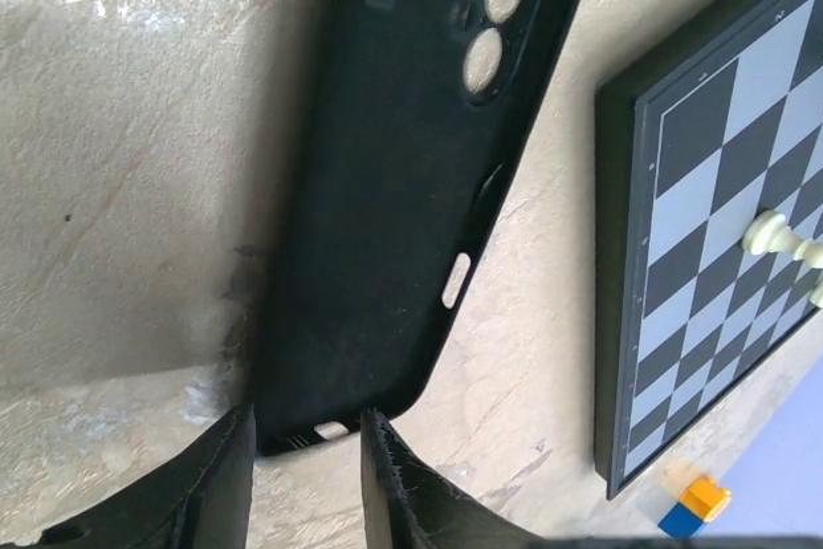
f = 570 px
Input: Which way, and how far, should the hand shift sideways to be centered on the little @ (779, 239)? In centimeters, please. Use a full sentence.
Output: Measured left/right from the fingertips, the little @ (779, 239) sits 20.9 centimeters to the right.
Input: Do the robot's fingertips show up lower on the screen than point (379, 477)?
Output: No.
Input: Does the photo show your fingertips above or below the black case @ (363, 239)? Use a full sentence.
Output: In the photo, the fingertips are below the black case @ (363, 239).
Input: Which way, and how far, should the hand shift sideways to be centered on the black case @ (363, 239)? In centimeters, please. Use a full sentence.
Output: Measured left/right from the fingertips, the black case @ (363, 239) sits 1.5 centimeters to the right.
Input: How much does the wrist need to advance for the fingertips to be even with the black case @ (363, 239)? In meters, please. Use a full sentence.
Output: In the pointing direction, the distance still to close between the jaws and the black case @ (363, 239) is 0.043 meters.
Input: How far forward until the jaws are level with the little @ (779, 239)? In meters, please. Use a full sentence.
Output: Along the gripper's pointing direction, the little @ (779, 239) lies ahead of the fingertips by 0.117 meters.
